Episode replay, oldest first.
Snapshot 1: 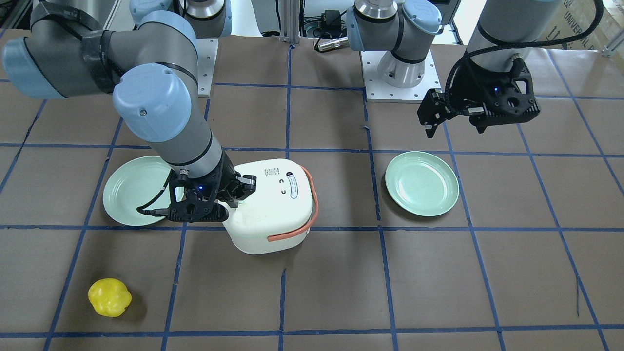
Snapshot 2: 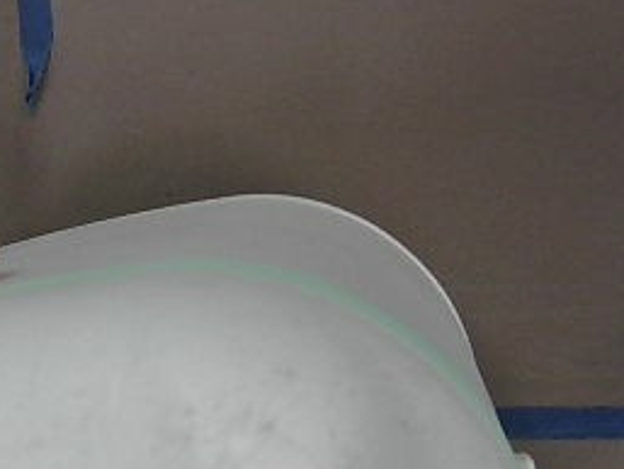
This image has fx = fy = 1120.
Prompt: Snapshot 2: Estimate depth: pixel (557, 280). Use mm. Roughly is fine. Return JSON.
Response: {"estimate_mm": 332}

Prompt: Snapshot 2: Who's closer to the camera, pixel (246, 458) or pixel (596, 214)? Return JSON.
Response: {"estimate": "pixel (246, 458)"}

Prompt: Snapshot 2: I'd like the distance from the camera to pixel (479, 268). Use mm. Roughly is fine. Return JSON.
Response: {"estimate_mm": 333}

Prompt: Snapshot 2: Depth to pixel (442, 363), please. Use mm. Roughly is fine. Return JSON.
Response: {"estimate_mm": 183}

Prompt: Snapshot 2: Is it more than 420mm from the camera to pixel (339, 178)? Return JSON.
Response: {"estimate": false}

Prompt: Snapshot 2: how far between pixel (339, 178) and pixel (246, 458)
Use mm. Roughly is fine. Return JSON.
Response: {"estimate_mm": 183}

